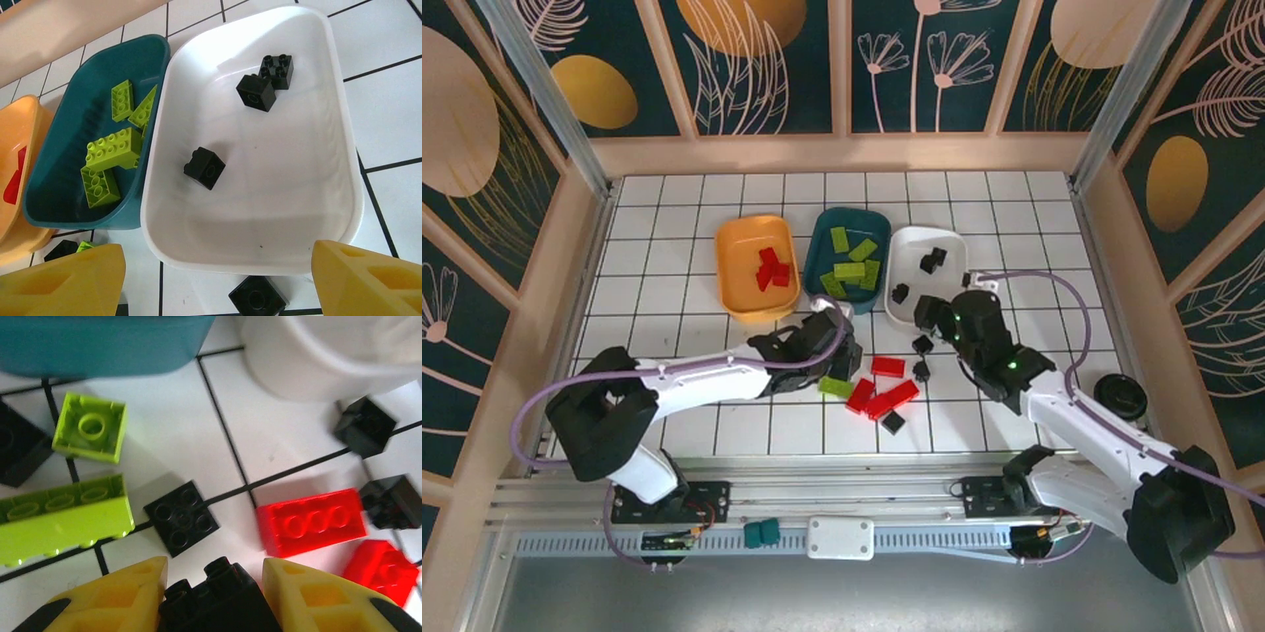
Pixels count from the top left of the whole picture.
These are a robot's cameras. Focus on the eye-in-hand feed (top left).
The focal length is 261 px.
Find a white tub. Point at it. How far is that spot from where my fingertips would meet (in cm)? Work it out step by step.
Where the fingertips would meet: pixel (216, 256), depth ≈ 9.3 cm
White tub: pixel (264, 204), depth ≈ 24.0 cm
Forward = object depth - fingertip depth = 24.0 - 9.3 = 14.7 cm
Right of the fingertips ≈ 4.7 cm
Down from the fingertips ≈ 0.6 cm
Straight-line distance = √(forward² + right² + down²) = √(14.7² + 4.7² + 0.6²) = 15.4 cm
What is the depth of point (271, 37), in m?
0.277
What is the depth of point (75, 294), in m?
0.063
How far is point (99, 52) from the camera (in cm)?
35.9
